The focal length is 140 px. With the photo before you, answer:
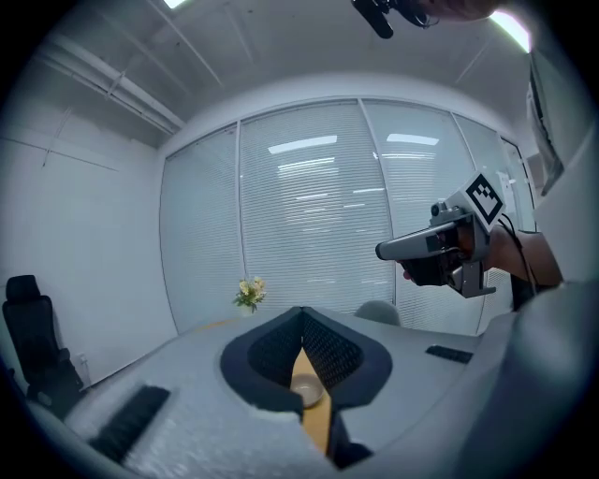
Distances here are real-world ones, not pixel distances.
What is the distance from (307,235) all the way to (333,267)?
28.7 cm

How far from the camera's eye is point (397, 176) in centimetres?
89.1

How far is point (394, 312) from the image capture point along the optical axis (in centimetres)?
67.8

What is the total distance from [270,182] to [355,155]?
0.674 meters

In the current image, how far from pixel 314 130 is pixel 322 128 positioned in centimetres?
7.1

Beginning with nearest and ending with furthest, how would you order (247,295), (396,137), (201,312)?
(247,295), (396,137), (201,312)

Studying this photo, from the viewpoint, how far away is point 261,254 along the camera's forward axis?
1028mm

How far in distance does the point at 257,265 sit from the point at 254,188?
23.51 inches

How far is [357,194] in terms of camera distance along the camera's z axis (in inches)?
36.81

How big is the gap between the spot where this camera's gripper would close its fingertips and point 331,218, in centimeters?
89.7

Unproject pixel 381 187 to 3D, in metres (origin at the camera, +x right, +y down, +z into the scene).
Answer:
(0.590, -0.370, 0.910)

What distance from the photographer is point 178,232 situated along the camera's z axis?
1.160 meters

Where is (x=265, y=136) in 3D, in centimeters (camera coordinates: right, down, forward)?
(-29.8, -88.4, 104.4)

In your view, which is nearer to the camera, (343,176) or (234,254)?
(343,176)

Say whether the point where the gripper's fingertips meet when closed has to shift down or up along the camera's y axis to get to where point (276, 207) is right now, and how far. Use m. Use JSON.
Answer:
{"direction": "up", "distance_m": 0.284}

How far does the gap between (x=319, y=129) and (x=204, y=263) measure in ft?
4.918

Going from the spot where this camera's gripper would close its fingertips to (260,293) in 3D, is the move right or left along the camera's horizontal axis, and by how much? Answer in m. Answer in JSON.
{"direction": "left", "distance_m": 0.199}

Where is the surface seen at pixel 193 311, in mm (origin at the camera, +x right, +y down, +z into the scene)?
(-1069, 730, 1125)

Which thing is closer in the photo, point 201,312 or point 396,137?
point 396,137

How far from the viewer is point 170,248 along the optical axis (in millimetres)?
1177

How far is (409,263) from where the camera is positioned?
0.576ft

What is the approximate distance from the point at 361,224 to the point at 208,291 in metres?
1.381

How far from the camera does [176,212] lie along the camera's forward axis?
1.170m

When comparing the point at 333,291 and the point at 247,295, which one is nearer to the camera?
the point at 247,295

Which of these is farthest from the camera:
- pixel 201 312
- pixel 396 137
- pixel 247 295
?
pixel 201 312

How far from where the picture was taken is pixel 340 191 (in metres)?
0.953

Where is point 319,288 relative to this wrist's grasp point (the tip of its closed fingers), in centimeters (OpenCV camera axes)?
(13.1, 30.3, 85.4)
